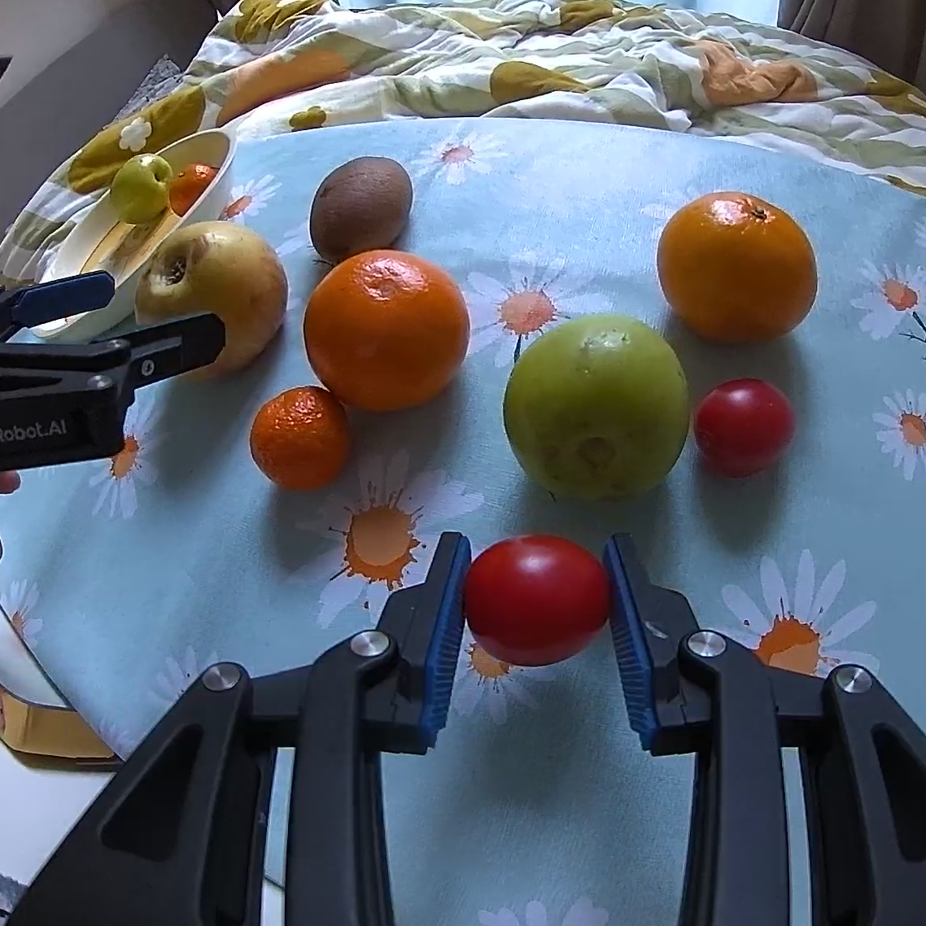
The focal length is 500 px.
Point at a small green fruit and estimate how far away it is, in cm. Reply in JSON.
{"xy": [596, 395], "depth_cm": 12.1}
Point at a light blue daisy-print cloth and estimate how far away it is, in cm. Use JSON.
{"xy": [922, 535], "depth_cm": 13.5}
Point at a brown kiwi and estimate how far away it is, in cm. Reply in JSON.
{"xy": [361, 204], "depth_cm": 19.6}
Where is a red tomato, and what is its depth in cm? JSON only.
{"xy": [533, 593], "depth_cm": 10.0}
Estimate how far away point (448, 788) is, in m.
0.117
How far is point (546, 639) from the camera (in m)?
0.099
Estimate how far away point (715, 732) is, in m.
0.058
